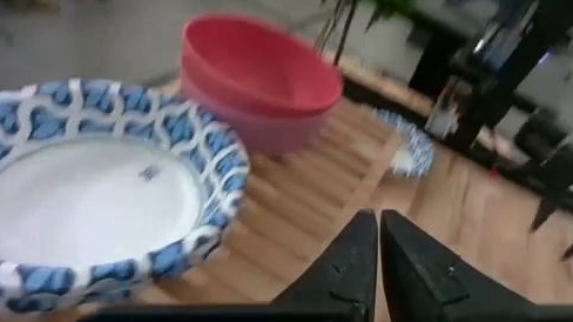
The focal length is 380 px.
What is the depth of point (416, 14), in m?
1.16
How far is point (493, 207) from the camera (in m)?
0.74
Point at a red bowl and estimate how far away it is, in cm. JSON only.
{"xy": [264, 74], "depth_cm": 41.9}
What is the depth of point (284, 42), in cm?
40.8
